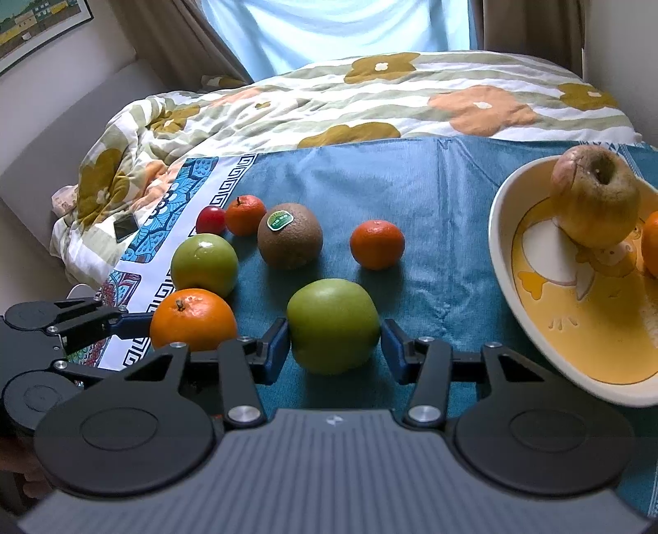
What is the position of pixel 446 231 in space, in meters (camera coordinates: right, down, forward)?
(0.087, -0.017, 0.223)

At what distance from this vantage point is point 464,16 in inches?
40.03

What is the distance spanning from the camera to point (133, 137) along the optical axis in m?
0.866

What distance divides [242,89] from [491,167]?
1.249 metres

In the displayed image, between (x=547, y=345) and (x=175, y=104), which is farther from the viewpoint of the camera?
(x=175, y=104)

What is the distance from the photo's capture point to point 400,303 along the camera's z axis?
196 millimetres

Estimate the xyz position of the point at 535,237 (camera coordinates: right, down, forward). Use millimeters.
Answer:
(148, -12, 189)

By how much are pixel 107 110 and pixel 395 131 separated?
1.335 meters

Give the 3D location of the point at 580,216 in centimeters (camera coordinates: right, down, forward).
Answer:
(15.7, -2.4, 14.6)

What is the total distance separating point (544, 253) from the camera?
0.588 ft

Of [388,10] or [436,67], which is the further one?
[388,10]

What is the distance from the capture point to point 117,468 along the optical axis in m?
0.033

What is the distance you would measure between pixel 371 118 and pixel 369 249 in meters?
0.632

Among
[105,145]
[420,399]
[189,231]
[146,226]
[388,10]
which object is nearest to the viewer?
[420,399]

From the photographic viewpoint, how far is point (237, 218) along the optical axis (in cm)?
26.4

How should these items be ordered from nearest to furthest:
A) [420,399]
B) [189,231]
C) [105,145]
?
[420,399] < [189,231] < [105,145]

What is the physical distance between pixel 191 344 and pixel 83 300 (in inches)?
3.95

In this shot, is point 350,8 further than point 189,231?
Yes

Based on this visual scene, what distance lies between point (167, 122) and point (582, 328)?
4.574 feet

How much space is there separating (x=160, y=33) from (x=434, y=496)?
1.939 metres

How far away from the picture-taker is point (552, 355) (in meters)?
0.113

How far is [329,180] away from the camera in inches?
11.85

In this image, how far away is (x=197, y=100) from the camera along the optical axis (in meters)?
1.196
